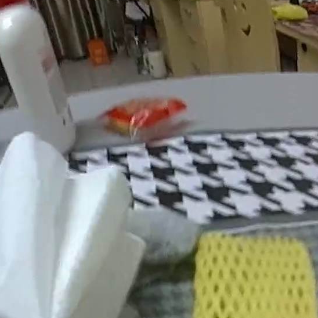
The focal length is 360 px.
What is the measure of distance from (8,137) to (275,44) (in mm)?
817

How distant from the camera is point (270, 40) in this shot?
0.952 meters

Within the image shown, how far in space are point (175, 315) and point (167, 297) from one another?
0.013 metres

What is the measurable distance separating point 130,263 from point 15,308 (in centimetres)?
6.2

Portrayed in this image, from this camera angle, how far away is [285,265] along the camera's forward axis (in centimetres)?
18.2

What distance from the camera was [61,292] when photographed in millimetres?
98

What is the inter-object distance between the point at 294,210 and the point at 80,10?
363.3 centimetres

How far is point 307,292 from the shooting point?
167 millimetres

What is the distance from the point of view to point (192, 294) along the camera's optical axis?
0.186 m

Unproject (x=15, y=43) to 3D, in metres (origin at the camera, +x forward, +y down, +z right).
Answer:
(0.264, -0.099, -0.107)

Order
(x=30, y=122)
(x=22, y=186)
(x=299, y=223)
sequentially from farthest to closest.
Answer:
1. (x=30, y=122)
2. (x=299, y=223)
3. (x=22, y=186)

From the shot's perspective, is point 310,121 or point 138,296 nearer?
point 138,296

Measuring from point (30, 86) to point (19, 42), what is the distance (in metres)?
0.040

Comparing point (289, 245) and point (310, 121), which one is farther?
point (310, 121)

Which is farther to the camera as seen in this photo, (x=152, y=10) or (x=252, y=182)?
(x=152, y=10)

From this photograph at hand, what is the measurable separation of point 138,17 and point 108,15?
0.453m

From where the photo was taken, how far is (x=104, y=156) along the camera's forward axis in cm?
32.0

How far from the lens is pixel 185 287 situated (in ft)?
0.626

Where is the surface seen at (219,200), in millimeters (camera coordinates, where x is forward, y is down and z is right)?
(255, 28, 44)

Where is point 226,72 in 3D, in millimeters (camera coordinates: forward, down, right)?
(1787, -452, 365)

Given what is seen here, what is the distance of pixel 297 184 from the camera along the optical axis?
10.57 inches

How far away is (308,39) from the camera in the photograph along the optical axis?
773mm

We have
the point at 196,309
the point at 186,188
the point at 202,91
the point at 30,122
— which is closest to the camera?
the point at 196,309
